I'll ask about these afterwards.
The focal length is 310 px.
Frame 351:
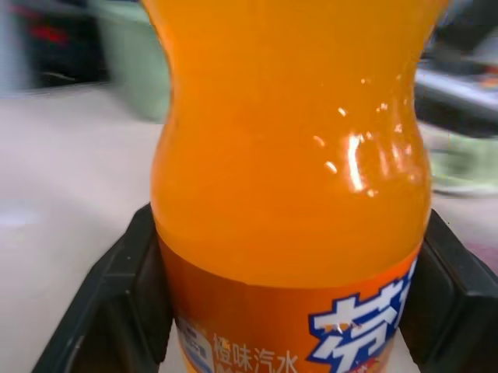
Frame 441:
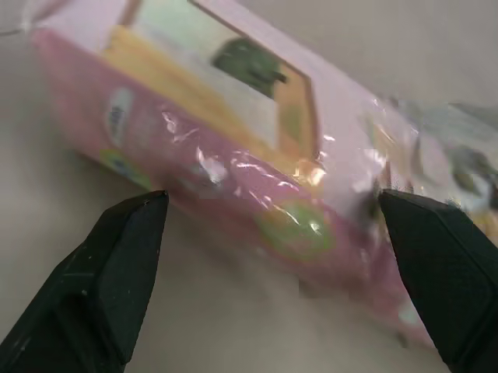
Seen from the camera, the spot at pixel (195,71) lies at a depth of 3.4in.
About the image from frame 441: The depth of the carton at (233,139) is 3.3in.
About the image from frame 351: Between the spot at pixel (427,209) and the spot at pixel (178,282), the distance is 2.0in.
